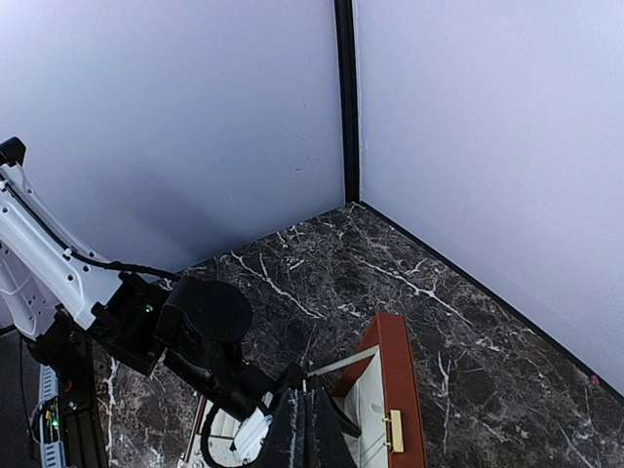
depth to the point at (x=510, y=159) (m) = 0.464
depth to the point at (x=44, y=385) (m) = 0.450
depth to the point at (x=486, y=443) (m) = 0.345
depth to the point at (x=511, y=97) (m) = 0.418
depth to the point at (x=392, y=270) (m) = 0.650
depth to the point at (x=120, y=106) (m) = 0.534
